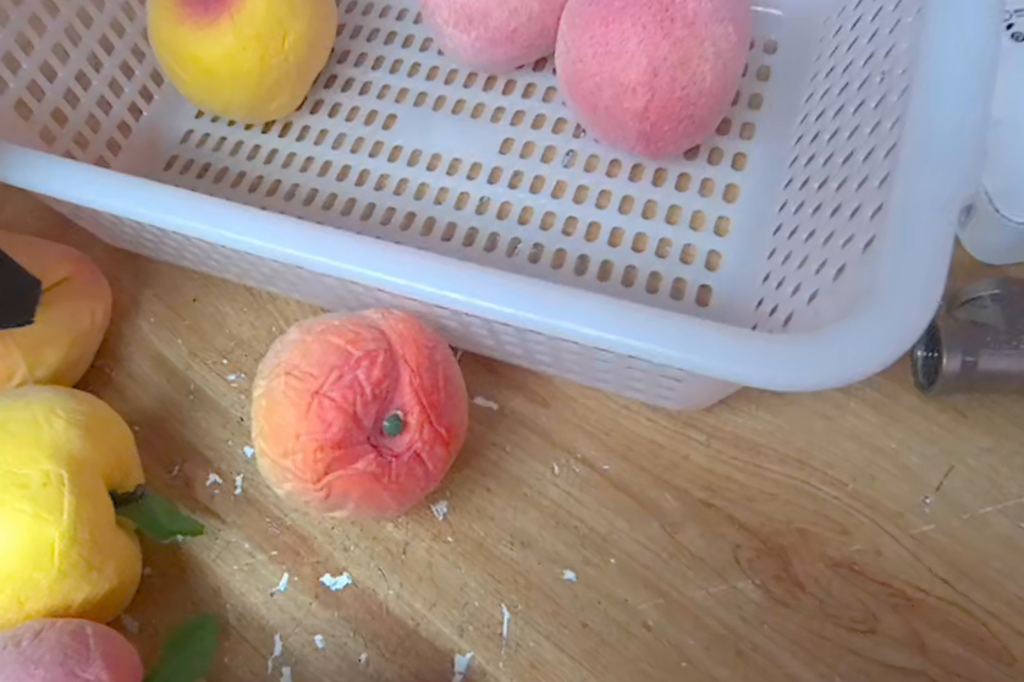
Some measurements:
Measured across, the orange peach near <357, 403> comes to 7.1 centimeters.
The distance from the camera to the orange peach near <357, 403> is 25.2 centimeters.
